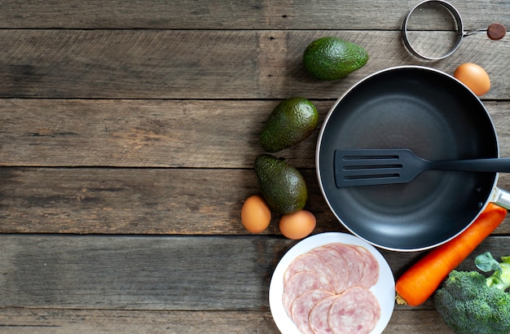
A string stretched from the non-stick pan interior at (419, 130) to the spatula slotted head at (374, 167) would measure 9.1 centimetres.
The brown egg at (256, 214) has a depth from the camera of 100.2 centimetres.
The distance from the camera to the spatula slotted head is 102.6 centimetres.
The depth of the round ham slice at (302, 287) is 104.8 centimetres.
